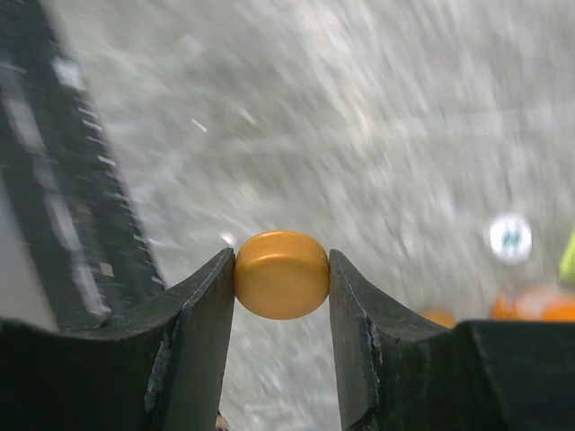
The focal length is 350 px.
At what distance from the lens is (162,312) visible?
82mm

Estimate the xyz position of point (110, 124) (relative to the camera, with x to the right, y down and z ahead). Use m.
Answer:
(-0.173, -0.084, 0.331)

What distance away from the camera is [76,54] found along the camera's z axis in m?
0.339

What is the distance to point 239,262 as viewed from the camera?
5.18 inches

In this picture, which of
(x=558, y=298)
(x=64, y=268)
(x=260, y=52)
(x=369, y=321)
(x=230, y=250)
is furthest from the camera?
(x=64, y=268)

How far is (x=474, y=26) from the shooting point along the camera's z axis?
0.278 metres

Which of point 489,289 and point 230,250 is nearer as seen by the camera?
point 230,250

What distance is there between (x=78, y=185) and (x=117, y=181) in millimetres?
40

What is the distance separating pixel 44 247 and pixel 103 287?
0.073 meters

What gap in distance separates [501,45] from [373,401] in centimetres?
30.6

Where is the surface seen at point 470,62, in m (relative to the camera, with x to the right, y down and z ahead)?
(0.140, -0.120, 0.278)

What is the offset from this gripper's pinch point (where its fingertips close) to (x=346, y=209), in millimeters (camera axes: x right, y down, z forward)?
(48, -22, 142)

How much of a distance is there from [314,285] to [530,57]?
268mm

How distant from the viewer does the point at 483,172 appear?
27.4 cm

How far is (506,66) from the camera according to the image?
10.75 inches

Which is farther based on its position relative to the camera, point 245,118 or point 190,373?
point 245,118

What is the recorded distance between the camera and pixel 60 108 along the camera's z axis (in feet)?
1.108

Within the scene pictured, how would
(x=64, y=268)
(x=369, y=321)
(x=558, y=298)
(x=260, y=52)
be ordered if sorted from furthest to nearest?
(x=64, y=268)
(x=260, y=52)
(x=558, y=298)
(x=369, y=321)

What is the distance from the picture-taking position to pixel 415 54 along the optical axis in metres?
0.285

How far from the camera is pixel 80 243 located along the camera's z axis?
0.329 meters

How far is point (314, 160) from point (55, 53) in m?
0.278

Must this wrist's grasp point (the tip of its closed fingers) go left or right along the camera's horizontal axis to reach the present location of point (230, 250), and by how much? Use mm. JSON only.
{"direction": "left", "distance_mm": 20}

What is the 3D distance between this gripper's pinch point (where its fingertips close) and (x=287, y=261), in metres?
0.024

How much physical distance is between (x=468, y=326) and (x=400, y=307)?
2.07 inches

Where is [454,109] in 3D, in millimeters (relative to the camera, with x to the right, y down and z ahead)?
(127, -83, 279)

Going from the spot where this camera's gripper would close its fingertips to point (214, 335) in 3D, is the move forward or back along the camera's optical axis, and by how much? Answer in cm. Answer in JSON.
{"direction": "back", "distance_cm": 4.2}

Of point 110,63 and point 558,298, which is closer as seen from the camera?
point 558,298
